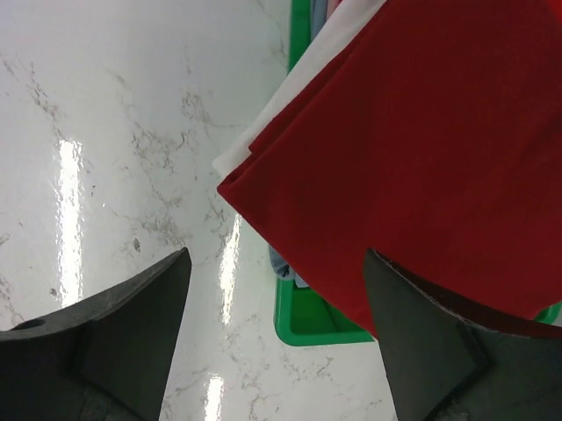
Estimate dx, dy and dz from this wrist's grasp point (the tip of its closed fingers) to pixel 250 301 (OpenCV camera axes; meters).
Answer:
(-0.024, 0.062, 0.166)

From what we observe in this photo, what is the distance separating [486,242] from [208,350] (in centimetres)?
25.2

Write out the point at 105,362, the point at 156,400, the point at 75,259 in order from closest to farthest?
the point at 105,362 → the point at 156,400 → the point at 75,259

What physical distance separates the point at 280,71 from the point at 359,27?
0.293ft

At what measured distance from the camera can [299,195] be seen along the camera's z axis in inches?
7.47

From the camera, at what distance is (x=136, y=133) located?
0.261 meters

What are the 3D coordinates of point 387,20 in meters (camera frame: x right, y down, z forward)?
(0.055, -0.097, 0.173)

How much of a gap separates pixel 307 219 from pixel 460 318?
0.125 meters

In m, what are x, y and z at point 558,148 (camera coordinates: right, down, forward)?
(0.172, -0.039, 0.209)

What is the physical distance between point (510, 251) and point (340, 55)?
17.8 centimetres

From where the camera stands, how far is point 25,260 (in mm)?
273

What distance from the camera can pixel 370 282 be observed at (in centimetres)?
13.8

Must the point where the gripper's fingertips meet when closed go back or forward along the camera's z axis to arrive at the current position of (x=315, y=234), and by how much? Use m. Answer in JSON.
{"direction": "forward", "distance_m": 0.052}

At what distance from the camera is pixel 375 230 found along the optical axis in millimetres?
211

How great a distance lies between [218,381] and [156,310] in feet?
0.858

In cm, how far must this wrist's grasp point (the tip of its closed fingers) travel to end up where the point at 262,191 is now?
4.5

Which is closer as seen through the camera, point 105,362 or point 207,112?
point 105,362

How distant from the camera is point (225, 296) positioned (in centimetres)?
30.9

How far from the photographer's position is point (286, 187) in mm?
186

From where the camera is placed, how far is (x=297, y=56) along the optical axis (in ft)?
0.678

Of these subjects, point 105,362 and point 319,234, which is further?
point 319,234

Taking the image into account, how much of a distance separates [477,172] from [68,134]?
285 millimetres

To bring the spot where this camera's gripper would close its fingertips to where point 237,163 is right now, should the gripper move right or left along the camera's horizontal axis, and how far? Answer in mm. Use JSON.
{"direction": "left", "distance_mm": 22}

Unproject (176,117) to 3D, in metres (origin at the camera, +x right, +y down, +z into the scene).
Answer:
(-0.079, -0.072, 0.262)

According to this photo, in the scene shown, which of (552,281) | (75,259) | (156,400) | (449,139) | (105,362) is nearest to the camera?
(105,362)

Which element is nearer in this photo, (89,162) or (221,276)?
(89,162)

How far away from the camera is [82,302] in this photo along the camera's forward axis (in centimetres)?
9.2
